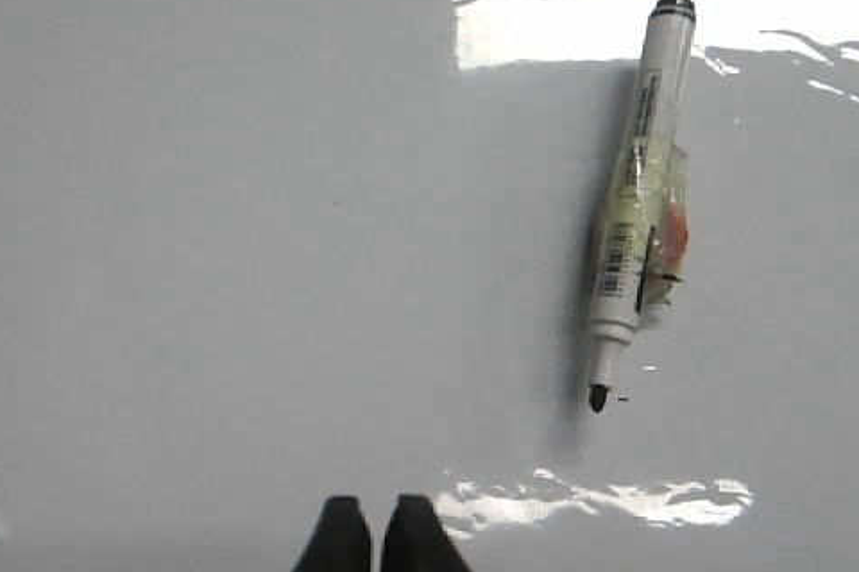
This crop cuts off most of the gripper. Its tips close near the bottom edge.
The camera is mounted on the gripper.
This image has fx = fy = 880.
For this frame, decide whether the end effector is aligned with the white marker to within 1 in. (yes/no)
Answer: No.
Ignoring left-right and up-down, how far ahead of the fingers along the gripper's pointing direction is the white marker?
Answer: 6.5 in.
